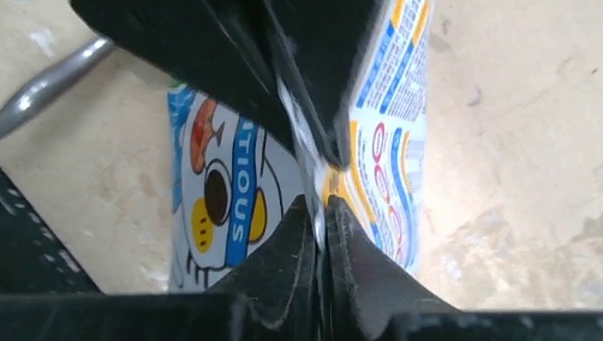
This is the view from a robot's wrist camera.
Operator: Depth estimate for point [118, 210], please. (Unit: meters) Roughly is fine. Leave out the unit.
Robot: 0.38
Operator: What distance separates point [25, 291] from the camera in meters? Roughly is fine. Leave out the unit.
Robot: 0.36
Operator: Judging from the image, how far is point [276, 252] from point [311, 136] in meters? Roughly is fine. Leave out the unit.
Robot: 0.03
Operator: Need the closer of point [590, 36] and point [276, 252] to the camera.
Robot: point [276, 252]
